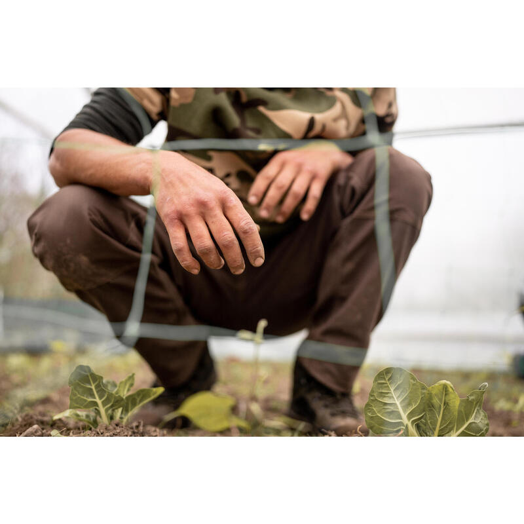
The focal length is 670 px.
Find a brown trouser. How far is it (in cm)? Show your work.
Location: (274, 292)
Opposite edges: (44, 266), (405, 262)
Apparent size = sqrt((405 - 44)^2 + (266 - 262)^2) = 361 px
Actual size ≈ 63.2 cm
Distance = focal length * actual size / apparent size = 670 * 63.2 / 361 = 117.3 cm
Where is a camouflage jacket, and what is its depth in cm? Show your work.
Location: (236, 121)
Opposite edges: (71, 124), (393, 121)
Apparent size = sqrt((393 - 71)^2 + (124 - 121)^2) = 322 px
Actual size ≈ 54.9 cm
Distance = focal length * actual size / apparent size = 670 * 54.9 / 322 = 114.2 cm
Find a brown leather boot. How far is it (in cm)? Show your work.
Location: (323, 405)
Opposite edges: (293, 384), (366, 434)
Apparent size = sqrt((366 - 293)^2 + (434 - 384)^2) = 88 px
Actual size ≈ 15.2 cm
Distance = focal length * actual size / apparent size = 670 * 15.2 / 88 = 115.7 cm
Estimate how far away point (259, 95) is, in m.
1.133
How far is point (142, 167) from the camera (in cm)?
102.2
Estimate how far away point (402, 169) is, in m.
1.136
